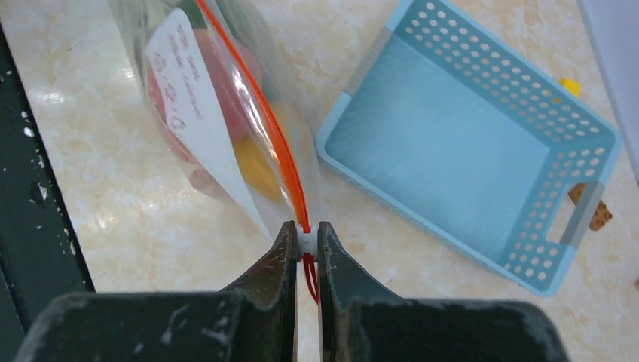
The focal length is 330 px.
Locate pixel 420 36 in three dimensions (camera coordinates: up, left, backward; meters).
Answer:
(0.175, -0.120, -0.386)

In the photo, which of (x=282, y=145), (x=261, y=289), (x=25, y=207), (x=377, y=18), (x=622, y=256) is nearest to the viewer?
(x=261, y=289)

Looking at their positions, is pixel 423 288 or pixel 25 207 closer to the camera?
pixel 25 207

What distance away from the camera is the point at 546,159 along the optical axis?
434mm

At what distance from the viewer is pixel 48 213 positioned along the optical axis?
327 millimetres

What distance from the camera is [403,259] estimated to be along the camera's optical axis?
0.396 meters

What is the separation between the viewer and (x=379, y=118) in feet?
1.300

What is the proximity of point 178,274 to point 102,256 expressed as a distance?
0.260ft

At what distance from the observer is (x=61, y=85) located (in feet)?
1.103

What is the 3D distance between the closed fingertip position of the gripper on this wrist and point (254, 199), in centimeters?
3.1

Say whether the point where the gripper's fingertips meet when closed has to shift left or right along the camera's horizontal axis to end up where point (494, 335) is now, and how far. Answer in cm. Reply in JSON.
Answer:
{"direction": "right", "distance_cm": 2.1}

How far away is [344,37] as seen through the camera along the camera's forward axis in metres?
0.396

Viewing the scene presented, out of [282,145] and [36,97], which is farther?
[36,97]

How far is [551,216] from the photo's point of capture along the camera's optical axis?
380 millimetres

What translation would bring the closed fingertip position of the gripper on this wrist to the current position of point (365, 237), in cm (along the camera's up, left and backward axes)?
(-4.5, -5.8, -23.9)

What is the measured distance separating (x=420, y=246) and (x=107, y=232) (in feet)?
1.156

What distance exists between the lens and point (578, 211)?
35.5 centimetres

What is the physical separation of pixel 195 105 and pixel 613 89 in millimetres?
587

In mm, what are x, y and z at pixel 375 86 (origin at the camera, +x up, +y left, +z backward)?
(118, -68, -397)

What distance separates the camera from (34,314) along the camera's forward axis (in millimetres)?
318

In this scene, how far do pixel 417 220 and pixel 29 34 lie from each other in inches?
17.25

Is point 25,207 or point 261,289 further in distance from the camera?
point 25,207

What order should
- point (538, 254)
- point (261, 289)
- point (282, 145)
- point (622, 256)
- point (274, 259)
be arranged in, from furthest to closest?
point (622, 256) → point (538, 254) → point (282, 145) → point (274, 259) → point (261, 289)

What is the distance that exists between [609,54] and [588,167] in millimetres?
220

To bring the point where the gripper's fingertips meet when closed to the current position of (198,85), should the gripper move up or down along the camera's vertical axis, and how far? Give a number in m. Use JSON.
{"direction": "up", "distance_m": 0.068}

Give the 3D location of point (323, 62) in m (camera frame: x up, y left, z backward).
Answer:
(0.145, -0.005, -0.389)

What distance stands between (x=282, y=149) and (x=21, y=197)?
33.9 centimetres
